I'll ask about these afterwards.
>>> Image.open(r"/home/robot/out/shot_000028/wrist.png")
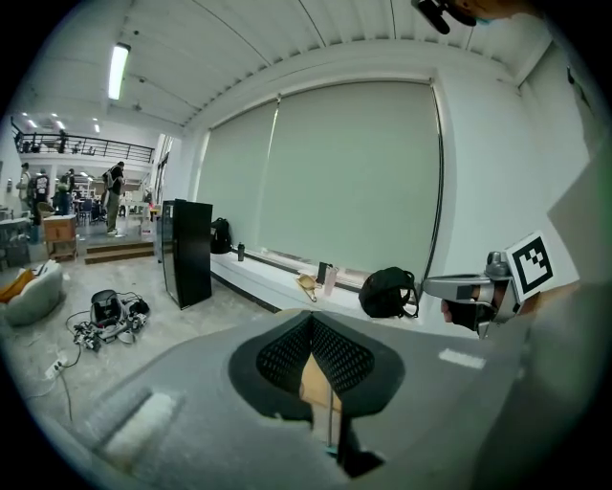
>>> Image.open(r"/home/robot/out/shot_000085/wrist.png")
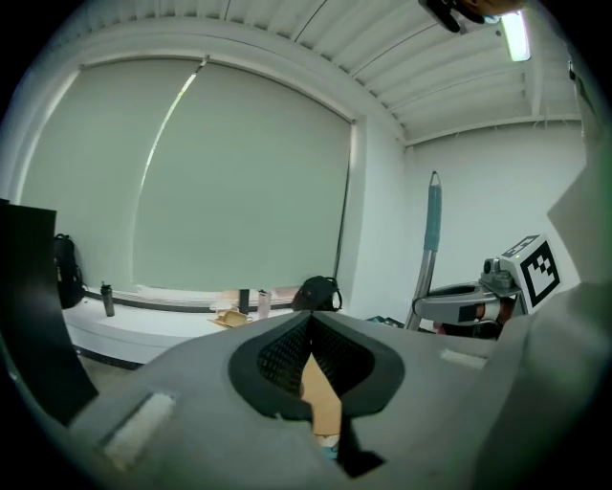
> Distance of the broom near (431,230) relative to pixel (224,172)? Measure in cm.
Roughly 112.5 centimetres.
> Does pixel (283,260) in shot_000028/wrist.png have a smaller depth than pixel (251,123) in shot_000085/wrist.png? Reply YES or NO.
NO.
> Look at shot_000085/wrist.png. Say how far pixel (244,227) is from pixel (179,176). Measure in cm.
Roughly 57.0 centimetres.
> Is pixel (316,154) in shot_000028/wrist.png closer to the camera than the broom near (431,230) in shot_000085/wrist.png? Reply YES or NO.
NO.
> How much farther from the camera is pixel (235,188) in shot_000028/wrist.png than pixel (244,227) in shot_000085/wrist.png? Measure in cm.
79.5 centimetres.
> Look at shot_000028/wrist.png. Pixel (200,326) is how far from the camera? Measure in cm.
Roughly 97.9 centimetres.
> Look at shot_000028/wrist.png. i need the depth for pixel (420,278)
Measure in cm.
Roughly 100.4 centimetres.
